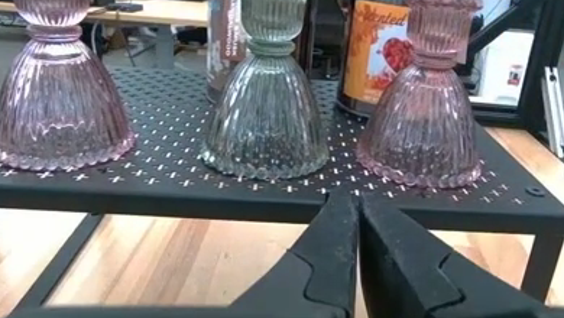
is the green holder closer than 21 inches to the camera
Reply YES or NO. Answer: YES
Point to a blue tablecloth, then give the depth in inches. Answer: No blue tablecloth in view, so I can't say.
